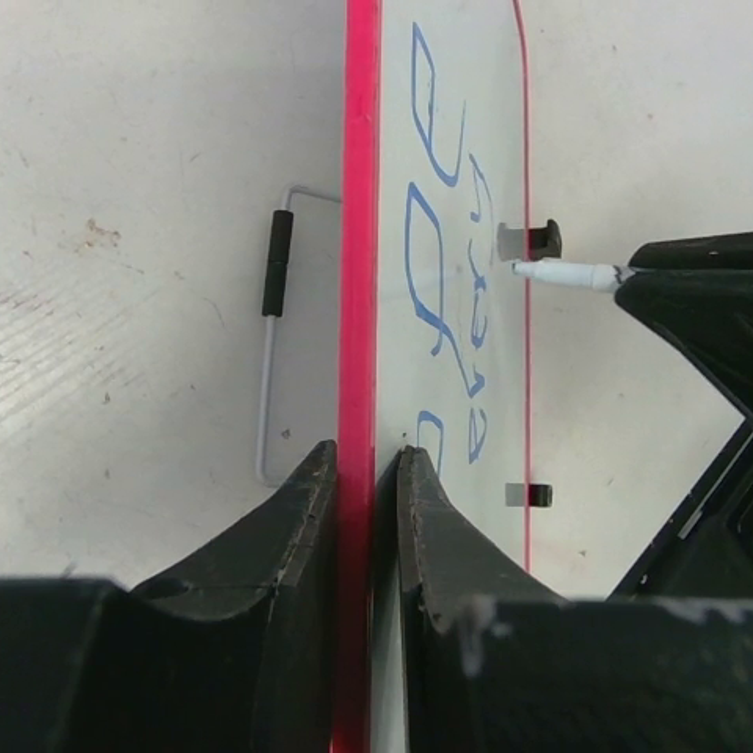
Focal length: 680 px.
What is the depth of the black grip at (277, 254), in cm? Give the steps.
Real size ≈ 5.3 cm
Opposite edges: (271, 315), (283, 210)
Apparent size = √((283 − 271)² + (315 − 210)²) = 106 px
Depth = focal length × real size / apparent size = 680 × 5.3 / 106 = 34.0 cm
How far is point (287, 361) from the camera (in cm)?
34.3
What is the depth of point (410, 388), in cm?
15.2
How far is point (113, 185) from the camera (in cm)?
30.8
